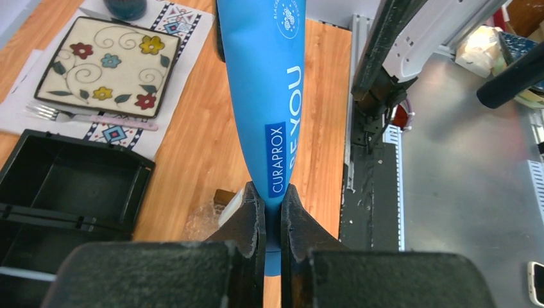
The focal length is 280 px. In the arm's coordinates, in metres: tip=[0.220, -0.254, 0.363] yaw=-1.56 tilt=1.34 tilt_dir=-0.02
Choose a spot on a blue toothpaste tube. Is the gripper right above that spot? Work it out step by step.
Blue toothpaste tube: at (266, 96)
Spot straight below the gripper: (274, 188)
Gap right in the image ≈ -0.012 m
Gap up in the image ≈ 0.009 m
Image right, in the arm's axes = (cos(yaw), sin(yaw)) = (cos(-1.56), sin(-1.56)) = (0.011, -1.000)
Image up, in the arm's axes = (-sin(yaw), cos(yaw)) = (1.000, 0.011)
Move = gap right · image right + gap up · image up = -0.012 · (0.011, -1.000) + 0.009 · (1.000, 0.011) = (0.009, 0.012) m
Target = tip + move = (0.220, -0.254) + (0.009, 0.012) = (0.229, -0.242) m
Distance to move = √(0.009² + 0.012²) = 0.015 m
Lined up (within 0.02 m)? 0.015 < 0.02, so yes
